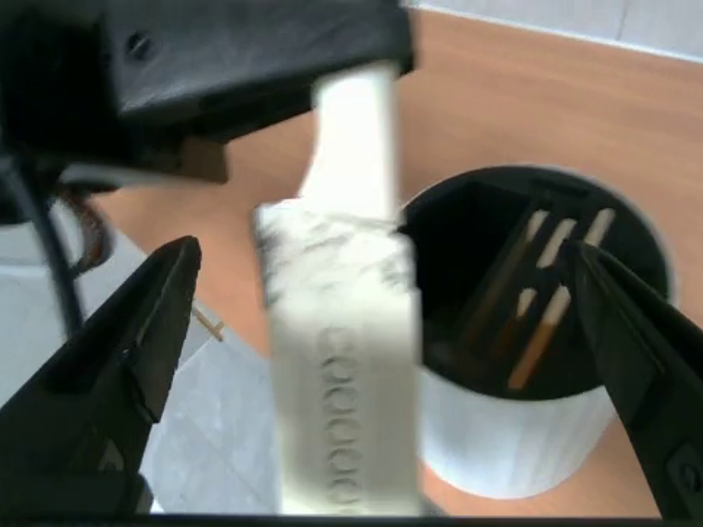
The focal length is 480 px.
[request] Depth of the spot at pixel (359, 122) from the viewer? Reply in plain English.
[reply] I'd say 5.2 inches.
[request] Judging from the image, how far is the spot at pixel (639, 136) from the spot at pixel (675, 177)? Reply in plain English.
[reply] Looks like 2.8 inches.
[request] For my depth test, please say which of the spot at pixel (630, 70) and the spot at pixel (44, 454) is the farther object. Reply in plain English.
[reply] The spot at pixel (630, 70) is deeper.
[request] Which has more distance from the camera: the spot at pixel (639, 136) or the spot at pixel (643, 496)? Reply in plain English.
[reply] The spot at pixel (639, 136) is the more distant one.
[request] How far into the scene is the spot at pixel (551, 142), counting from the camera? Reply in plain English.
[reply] Around 22.3 inches.
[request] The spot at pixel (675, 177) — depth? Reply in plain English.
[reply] Roughly 19.4 inches from the viewpoint.
